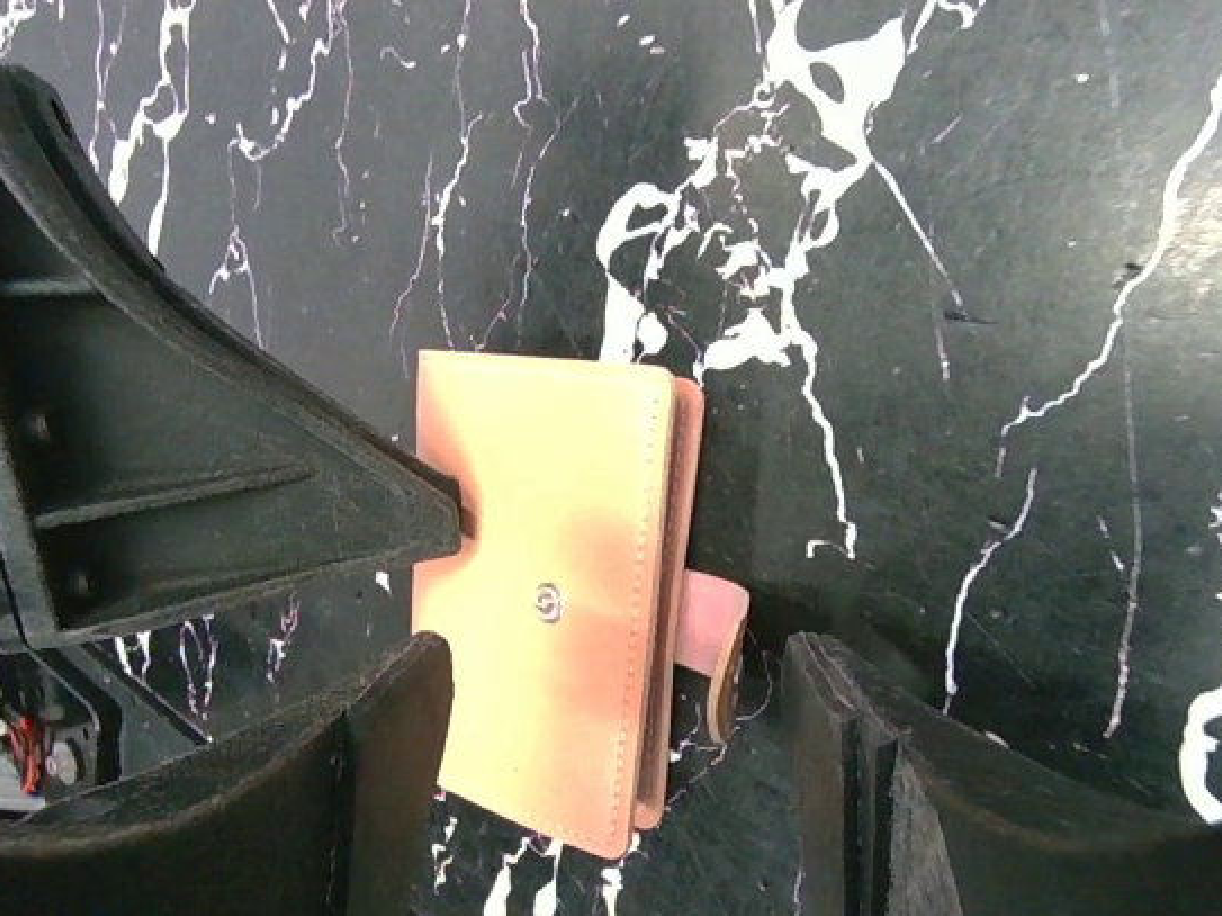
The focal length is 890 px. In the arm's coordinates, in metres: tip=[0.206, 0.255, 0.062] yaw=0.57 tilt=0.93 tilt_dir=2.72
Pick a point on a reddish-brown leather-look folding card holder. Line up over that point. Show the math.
Reddish-brown leather-look folding card holder: at (568, 606)
Going straight down, the gripper lands at: (739, 607)
Error right in the picture ≈ -0.033 m
Error up in the picture ≈ -0.001 m
Picture right, in the arm's axes = (cos(yaw), sin(yaw)) = (cos(0.57), sin(0.57)) = (0.842, 0.540)
Picture up, in the arm's axes = (-sin(yaw), cos(yaw)) = (-0.540, 0.842)
Move = error right * picture right + error up * picture up = -0.033 * (0.842, 0.540) + (-0.001) * (-0.540, 0.842) = (-0.027, -0.019) m
New position = tip + move = (0.206, 0.255) + (-0.027, -0.019) = (0.179, 0.236) m
Length of the move = sqrt((-0.027)^2 + (-0.019)^2) = 0.033 m
Lined up before moving (within 0.02 m)? 0.033 >= 0.02, so no
